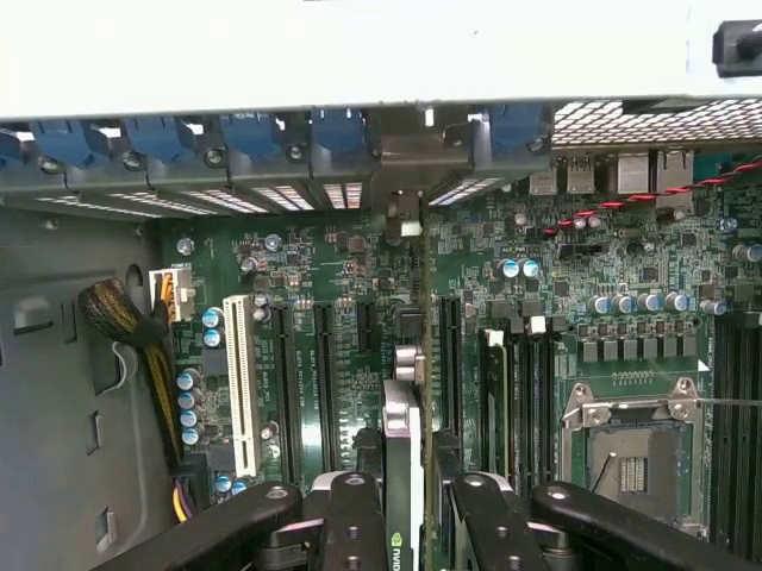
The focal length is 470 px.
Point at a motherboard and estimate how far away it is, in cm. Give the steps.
Position in the image: (575, 309)
Edge pixels: (178, 380), (745, 356)
Apparent size = √((745 − 178)² + (380 − 356)²) = 568 px
Actual size ≈ 28.9 cm
Distance = focal length × actual size ÷ apparent size = 470 × 28.9 ÷ 568 = 23.9 cm
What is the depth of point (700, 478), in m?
0.250
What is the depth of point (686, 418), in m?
0.244
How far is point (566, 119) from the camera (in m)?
0.153
